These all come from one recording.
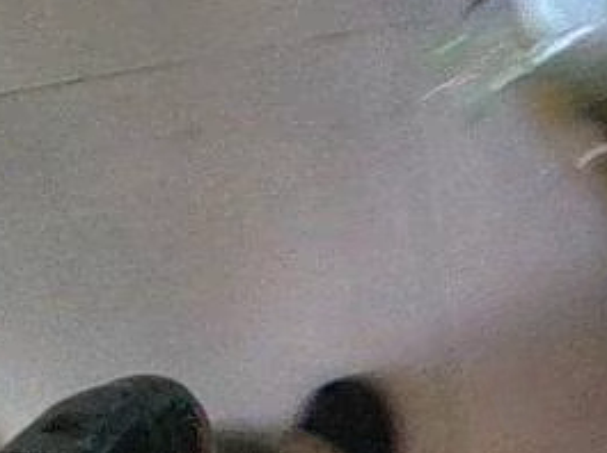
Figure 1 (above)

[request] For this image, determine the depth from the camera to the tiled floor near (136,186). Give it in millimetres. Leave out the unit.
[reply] 651
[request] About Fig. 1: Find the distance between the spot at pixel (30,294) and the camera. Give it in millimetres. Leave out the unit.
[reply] 653
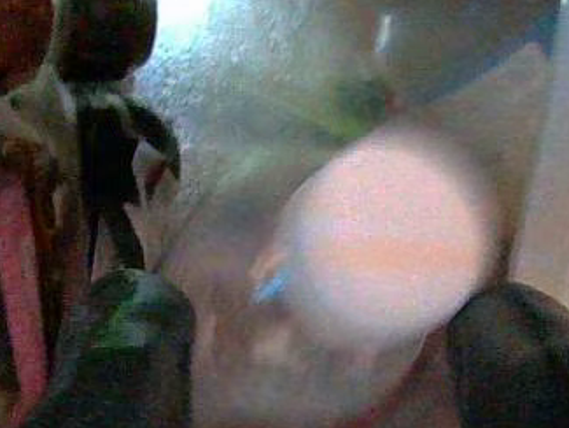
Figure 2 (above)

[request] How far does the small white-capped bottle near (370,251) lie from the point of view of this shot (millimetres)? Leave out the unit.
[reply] 93
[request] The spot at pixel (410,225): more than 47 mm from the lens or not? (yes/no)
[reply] Yes
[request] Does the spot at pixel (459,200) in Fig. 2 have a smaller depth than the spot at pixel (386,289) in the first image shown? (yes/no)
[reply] Yes
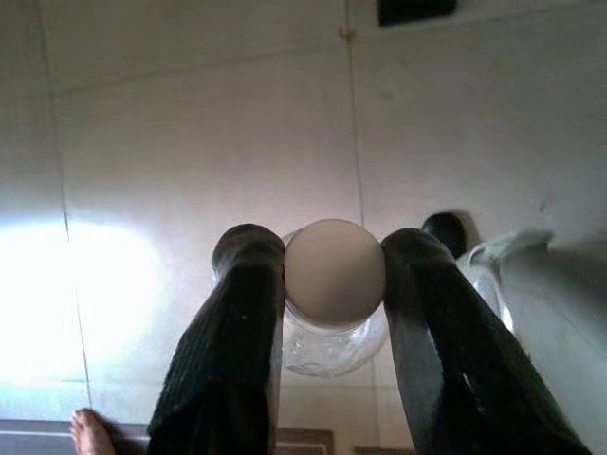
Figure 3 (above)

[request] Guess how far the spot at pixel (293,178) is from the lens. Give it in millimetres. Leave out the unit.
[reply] 658
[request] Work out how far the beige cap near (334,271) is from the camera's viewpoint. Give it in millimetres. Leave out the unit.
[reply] 90
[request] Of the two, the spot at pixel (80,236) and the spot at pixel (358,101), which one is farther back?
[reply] spot at pixel (80,236)
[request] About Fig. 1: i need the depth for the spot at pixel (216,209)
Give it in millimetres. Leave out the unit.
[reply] 645
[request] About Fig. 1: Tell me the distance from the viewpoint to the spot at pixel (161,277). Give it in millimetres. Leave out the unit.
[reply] 647
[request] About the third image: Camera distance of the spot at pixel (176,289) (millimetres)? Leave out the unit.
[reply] 742
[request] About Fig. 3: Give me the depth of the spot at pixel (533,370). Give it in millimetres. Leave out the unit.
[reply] 61
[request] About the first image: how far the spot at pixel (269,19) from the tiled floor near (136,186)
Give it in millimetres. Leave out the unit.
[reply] 144
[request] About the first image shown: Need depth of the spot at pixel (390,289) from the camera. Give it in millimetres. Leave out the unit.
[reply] 631
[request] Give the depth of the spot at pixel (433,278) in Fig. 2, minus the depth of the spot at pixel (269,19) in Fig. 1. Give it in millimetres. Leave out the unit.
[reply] -547
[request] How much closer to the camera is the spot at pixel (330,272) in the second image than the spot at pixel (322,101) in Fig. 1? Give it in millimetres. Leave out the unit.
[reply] 545
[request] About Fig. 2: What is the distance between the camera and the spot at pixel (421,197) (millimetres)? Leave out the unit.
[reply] 94
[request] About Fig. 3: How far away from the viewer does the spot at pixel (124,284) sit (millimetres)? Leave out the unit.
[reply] 768
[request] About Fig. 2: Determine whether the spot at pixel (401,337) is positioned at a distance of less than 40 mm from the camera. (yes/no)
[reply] No
